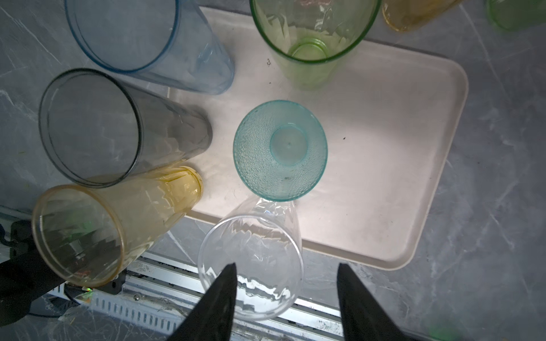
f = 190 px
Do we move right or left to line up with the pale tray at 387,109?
right

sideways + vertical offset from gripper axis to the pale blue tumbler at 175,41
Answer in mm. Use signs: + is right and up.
-74, 99

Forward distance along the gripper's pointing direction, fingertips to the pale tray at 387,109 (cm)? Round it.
20

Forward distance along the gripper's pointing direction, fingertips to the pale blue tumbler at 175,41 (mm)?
92

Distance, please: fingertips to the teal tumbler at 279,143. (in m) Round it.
0.10

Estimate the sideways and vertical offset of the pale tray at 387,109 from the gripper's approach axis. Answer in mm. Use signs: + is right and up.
139, 34

